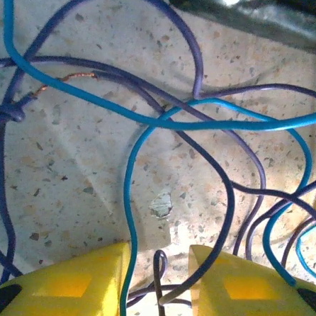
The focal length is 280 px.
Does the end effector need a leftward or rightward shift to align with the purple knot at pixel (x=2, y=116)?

left

